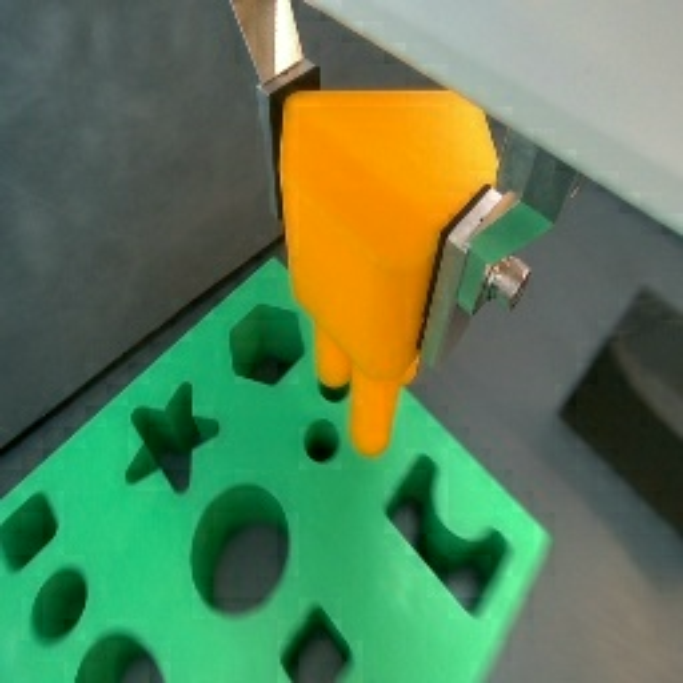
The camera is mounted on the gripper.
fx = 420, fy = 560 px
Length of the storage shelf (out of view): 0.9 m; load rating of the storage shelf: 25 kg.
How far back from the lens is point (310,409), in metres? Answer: 0.260
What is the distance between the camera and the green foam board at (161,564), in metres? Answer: 0.217
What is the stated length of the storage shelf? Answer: 0.9 m
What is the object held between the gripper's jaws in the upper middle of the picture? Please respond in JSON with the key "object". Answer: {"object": "orange piece with rounded prongs"}
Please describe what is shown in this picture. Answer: A gripper holds an orange piece with rounded prongs above a green board that has cutouts of various shapes, set against dark grey surroundings.
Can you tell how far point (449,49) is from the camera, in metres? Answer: 0.073
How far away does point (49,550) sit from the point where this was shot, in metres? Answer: 0.220
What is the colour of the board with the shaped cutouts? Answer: The board is green.
